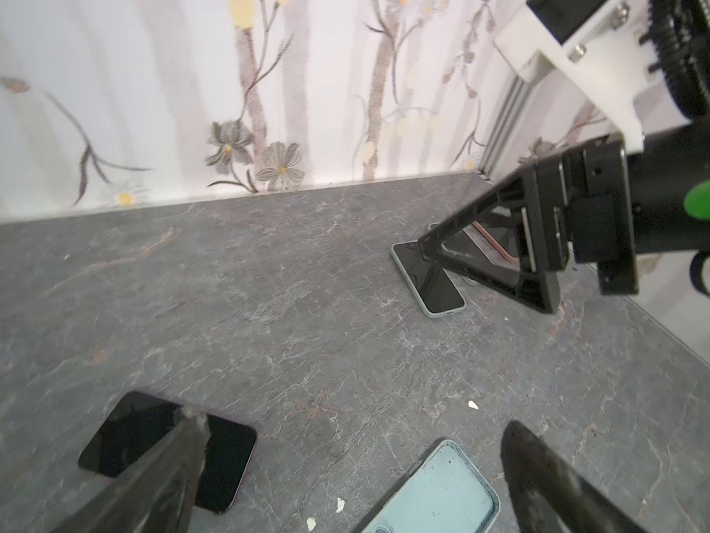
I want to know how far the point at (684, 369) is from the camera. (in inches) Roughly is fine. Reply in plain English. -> From where the picture was taken, the point at (684, 369) is about 19 inches away.
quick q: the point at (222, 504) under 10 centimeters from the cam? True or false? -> false
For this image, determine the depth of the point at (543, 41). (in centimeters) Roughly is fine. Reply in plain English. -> The point at (543, 41) is at a depth of 15 centimeters.
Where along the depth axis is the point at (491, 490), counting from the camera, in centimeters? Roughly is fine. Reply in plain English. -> The camera sees the point at (491, 490) at a depth of 31 centimeters.
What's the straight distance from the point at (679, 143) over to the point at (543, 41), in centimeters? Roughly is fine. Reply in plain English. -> The distance from the point at (679, 143) to the point at (543, 41) is 8 centimeters.
